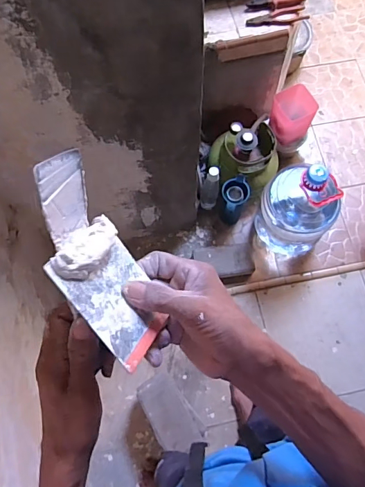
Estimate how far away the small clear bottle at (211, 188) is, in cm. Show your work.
Opposite edges: (212, 166), (207, 210)
True size across the view ≈ 15.7 cm
Apparent size = √((212 - 207)² + (210 - 166)²) = 44 px
Focal length ≈ 410 px
Depth = focal length · true size / apparent size = 410 · 15.7 / 44 = 146.3 cm
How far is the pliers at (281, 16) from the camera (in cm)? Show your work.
Opposite edges: (246, 25), (308, 14)
True size across the view ≈ 19.8 cm
Apparent size = √((308 - 246)² + (25 - 14)²) = 63 px
Depth = focal length · true size / apparent size = 410 · 19.8 / 63 = 128.9 cm
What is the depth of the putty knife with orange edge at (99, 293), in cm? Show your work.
Opposite edges: (67, 237), (152, 345)
True size across the view ≈ 11.0 cm
Apparent size = √((152 - 67)² + (345 - 237)²) = 137 px
Depth = focal length · true size / apparent size = 410 · 11.0 / 137 = 32.9 cm
